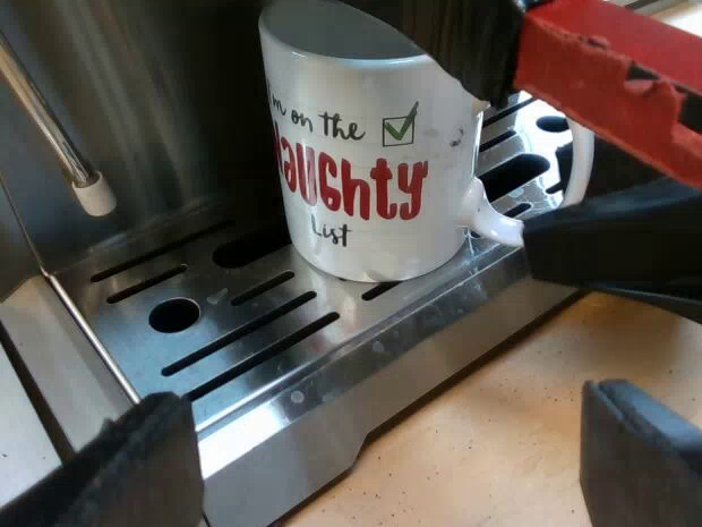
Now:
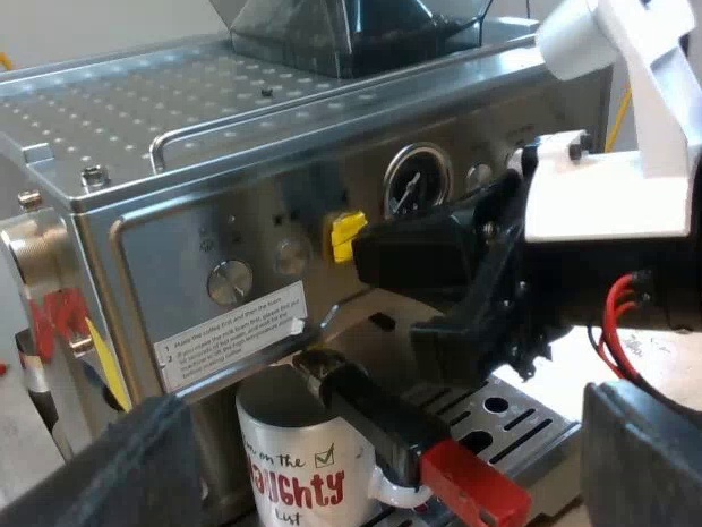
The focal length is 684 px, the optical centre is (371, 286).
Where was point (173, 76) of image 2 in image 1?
out of view
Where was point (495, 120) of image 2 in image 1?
out of view
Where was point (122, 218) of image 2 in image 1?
out of view
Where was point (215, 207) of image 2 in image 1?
out of view
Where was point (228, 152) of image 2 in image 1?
out of view
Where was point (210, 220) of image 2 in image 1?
out of view
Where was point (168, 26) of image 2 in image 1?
out of view
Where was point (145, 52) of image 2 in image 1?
out of view
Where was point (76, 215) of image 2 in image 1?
out of view
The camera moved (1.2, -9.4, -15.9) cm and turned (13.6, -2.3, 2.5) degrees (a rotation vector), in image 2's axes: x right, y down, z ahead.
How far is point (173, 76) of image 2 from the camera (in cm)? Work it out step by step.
In image 1: out of view, so can't triangulate
Depth ~ 38.2 cm
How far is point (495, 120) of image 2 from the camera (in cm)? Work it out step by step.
In image 1: out of view, so can't triangulate
Depth ~ 34.6 cm
